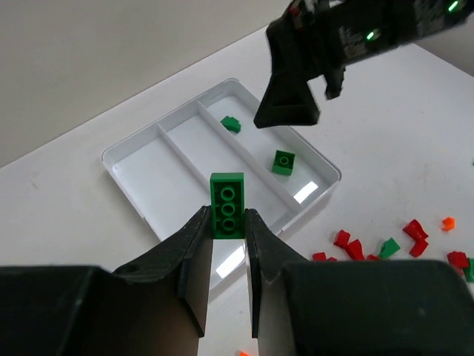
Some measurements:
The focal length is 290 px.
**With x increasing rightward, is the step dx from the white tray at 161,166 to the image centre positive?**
yes

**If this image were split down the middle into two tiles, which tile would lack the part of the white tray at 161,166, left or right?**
right

